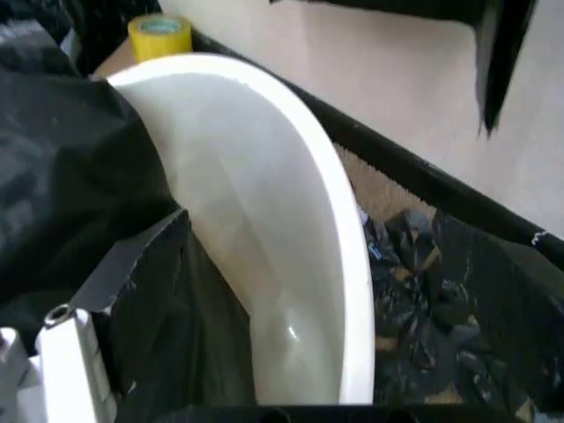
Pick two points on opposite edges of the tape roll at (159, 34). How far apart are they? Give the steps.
True size: about 11.7 cm
Edges: (131, 41), (190, 28)
Apparent size = sqrt((190 - 131)^2 + (41 - 28)^2) = 60 px
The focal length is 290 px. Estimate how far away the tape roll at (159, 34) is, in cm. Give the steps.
Distance = focal length * true size / apparent size = 290 * 11.7 / 60 = 56.5 cm
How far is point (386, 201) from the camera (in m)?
0.42
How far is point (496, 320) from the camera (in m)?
0.09
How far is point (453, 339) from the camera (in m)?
0.33
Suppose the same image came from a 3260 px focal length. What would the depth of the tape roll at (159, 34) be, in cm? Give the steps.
Distance = focal length * true size / apparent size = 3260 * 11.7 / 60 = 635.7 cm
